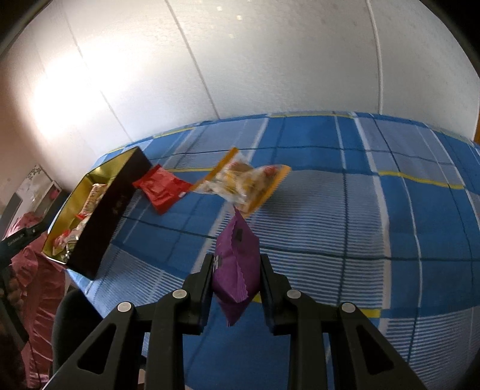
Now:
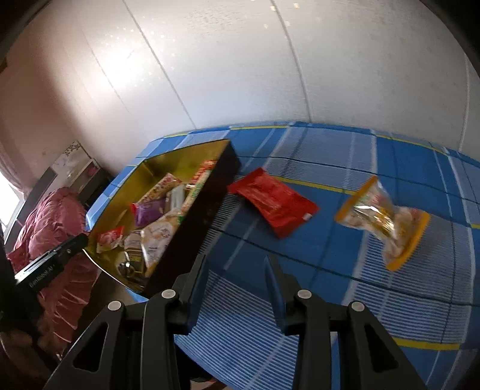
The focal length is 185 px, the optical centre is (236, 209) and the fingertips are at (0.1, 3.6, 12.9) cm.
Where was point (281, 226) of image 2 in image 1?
[160, 204]
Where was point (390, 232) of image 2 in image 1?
[237, 189]
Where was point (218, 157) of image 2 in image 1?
[125, 162]
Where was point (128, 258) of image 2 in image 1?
[68, 248]
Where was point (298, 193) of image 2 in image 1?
[178, 177]
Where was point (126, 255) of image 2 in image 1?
[66, 246]
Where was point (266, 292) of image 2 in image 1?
[146, 255]
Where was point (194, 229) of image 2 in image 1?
[105, 218]
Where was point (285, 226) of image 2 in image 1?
[163, 204]
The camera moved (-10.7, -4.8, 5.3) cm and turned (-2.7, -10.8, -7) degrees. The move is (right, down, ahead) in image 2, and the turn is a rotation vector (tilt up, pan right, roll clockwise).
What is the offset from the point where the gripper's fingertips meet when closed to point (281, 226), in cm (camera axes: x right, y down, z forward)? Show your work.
Same point in image 1: (160, 204)
Lens distortion: too large to triangulate
Depth by eye ≈ 20.4 cm
Right of the camera = (x - centre x) * depth / focal length = (281 - 236) * 20.4 / 185 = 5.0 cm
Down from the camera = (y - centre y) * depth / focal length = (226 - 209) * 20.4 / 185 = 1.9 cm
Offset = (right, down, depth) - fingertips = (5.0, 1.9, 20.4) - (0.1, 3.6, 12.9) = (4.9, -1.7, 7.5) cm
Between the fingers? no
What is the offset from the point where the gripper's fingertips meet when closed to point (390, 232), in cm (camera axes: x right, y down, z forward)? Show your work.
Same point in image 1: (237, 189)
Lens distortion: too large to triangulate
Depth by eye ≈ 12.5 cm
Right of the camera ≈ 14.3 cm
Down from the camera ≈ 2.1 cm
Offset = (right, down, depth) - fingertips = (14.3, 2.1, 12.5) - (0.1, 3.6, 12.9) = (14.2, -1.5, -0.4) cm
Between the fingers? no
